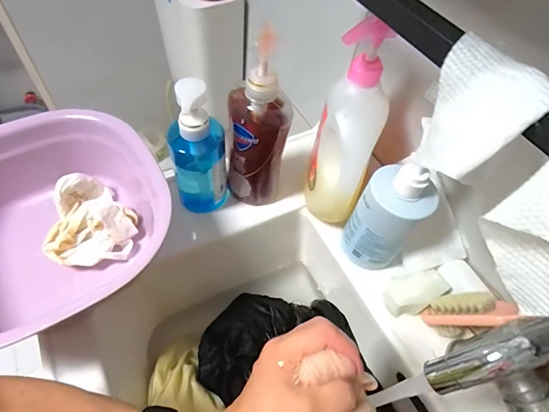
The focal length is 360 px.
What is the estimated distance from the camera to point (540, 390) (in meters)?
0.347

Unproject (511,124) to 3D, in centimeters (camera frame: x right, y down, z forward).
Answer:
(13.7, -4.8, 21.8)

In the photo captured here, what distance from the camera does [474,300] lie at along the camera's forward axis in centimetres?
40.3

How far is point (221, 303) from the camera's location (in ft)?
1.769

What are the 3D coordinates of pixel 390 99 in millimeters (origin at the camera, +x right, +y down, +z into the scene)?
(154, -143, 490)

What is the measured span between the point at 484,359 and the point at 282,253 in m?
0.335

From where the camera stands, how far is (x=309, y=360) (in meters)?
0.255

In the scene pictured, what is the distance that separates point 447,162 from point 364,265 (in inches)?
10.33

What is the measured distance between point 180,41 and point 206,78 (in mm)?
110

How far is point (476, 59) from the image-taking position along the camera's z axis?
0.776ft

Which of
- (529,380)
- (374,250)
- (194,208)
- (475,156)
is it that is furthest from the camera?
(194,208)

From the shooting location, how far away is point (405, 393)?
28.6cm

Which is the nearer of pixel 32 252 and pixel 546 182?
pixel 546 182

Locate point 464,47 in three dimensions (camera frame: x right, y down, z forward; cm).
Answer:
(12.3, -10.3, 24.2)

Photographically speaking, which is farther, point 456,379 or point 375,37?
point 375,37

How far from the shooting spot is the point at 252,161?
0.446 meters

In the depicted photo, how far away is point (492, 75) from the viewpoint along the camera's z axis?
227mm

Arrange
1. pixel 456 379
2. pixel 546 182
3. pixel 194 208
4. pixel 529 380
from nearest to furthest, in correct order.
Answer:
pixel 546 182 < pixel 456 379 < pixel 529 380 < pixel 194 208

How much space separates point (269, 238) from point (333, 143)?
0.592 ft

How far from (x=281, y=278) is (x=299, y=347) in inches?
12.56

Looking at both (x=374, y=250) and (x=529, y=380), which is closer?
(x=529, y=380)

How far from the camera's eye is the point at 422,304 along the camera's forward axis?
0.449m

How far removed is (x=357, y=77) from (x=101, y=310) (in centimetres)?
40.3
